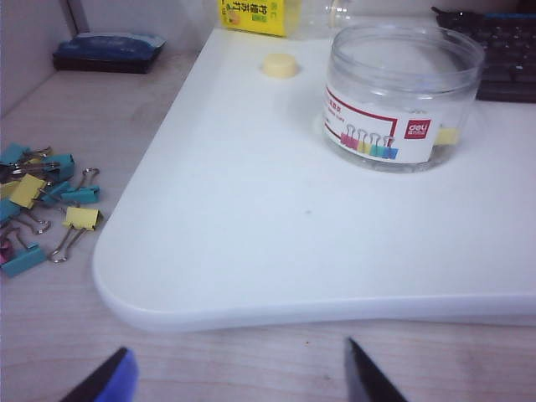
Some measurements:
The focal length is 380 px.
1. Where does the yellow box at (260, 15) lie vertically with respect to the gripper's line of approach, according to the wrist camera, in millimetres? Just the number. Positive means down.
-54
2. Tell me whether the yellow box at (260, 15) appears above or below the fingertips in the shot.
above
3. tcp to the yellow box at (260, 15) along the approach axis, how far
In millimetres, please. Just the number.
421
